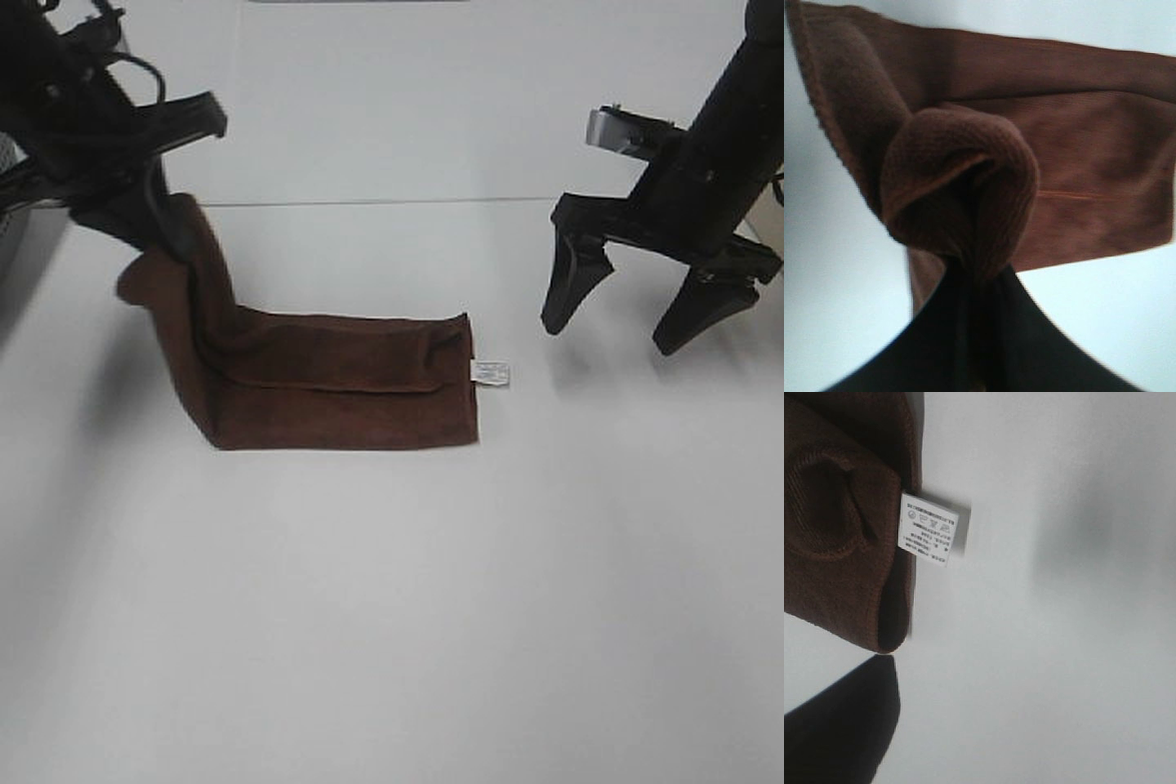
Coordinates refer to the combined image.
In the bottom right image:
Q: How far forward must the end effector still travel before its fingertips draw level with the label at (x=932, y=528)?
[1] 13.2 inches [2] 4.3 inches [3] 2.4 inches [4] 7.5 inches
A: [3]
Q: In which lateral direction, left or right, does the label at (x=932, y=528) sit relative to the gripper?
[1] right [2] left
A: [2]
Q: In its own camera frame, must the tool tip rise or drop to point straight at the label at (x=932, y=528)?
[1] down [2] up
A: [2]
